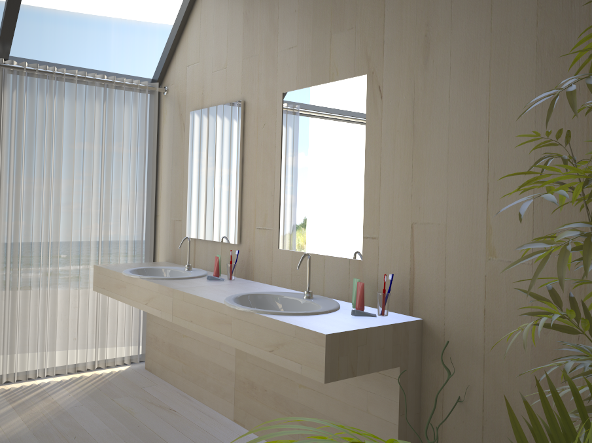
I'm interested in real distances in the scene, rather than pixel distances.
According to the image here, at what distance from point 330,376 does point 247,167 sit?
5.42ft

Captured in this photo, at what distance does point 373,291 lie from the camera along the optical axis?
263 cm

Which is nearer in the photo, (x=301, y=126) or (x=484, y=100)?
(x=484, y=100)

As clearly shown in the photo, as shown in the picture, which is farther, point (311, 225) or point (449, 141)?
point (311, 225)

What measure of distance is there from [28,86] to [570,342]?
3.47 meters

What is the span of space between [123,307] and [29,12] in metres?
11.3

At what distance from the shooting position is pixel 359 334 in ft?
7.18

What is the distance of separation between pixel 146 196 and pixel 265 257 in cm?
142

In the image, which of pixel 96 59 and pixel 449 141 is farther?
pixel 96 59

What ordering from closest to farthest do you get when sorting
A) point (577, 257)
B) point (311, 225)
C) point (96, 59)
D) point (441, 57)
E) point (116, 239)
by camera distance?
point (577, 257), point (441, 57), point (311, 225), point (116, 239), point (96, 59)

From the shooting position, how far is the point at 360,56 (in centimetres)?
269

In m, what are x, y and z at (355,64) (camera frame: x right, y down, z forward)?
(0.28, -0.75, 2.72)

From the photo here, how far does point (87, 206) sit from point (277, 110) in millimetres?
1653

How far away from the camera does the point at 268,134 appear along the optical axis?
328cm

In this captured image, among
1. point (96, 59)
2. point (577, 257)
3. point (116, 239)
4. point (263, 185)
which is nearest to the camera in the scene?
point (577, 257)

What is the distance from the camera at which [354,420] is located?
2.54 metres

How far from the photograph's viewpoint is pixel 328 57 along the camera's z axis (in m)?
2.87

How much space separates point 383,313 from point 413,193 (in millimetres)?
521

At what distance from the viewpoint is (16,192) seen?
374cm

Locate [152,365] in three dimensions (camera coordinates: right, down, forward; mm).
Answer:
(-1021, 1021, 4154)

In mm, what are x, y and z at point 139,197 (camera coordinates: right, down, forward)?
(-1157, -177, 4256)

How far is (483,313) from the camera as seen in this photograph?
7.18 ft

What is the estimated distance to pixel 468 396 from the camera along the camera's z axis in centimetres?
224
